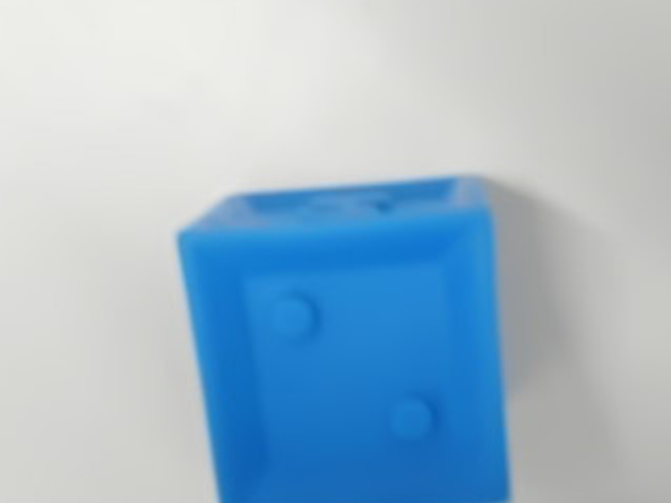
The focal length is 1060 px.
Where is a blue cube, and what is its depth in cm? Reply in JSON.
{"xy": [341, 304], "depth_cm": 18.8}
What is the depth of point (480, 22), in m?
0.22
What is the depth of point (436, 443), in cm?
19.4
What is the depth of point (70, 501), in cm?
25.0
